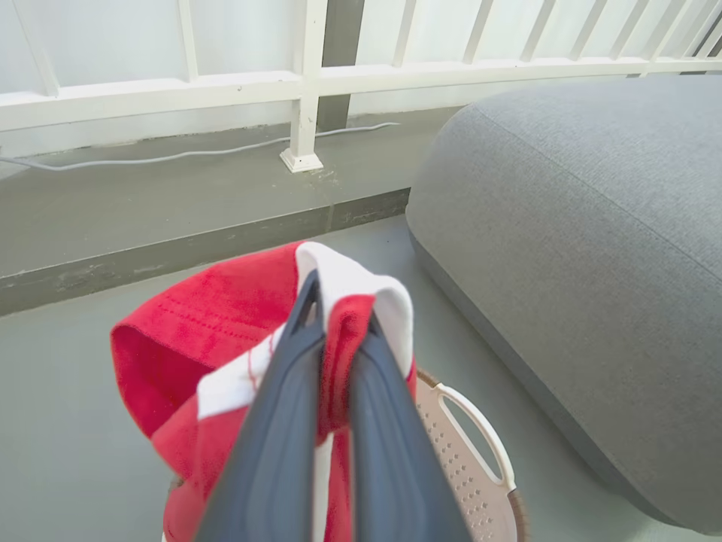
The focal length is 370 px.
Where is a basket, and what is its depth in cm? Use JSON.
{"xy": [477, 467], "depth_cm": 35.6}
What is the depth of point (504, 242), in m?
0.441
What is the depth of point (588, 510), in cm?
45.0
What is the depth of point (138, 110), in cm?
54.3
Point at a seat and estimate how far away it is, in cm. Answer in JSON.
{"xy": [628, 248], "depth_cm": 33.8}
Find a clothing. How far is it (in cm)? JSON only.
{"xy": [192, 332], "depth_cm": 13.1}
